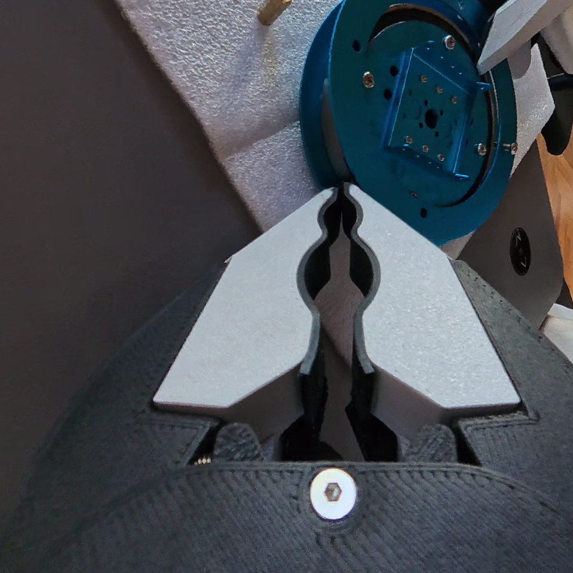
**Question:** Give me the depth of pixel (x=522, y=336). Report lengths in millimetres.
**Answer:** approximately 72 millimetres

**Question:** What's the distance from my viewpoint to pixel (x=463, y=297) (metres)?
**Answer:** approximately 0.082 metres

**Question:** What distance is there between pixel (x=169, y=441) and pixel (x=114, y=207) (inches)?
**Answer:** approximately 2.9 inches

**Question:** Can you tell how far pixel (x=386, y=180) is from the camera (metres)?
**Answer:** approximately 0.139 metres

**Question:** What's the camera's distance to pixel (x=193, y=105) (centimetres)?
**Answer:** approximately 12.2 centimetres

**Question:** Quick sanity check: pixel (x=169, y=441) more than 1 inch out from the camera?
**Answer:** yes

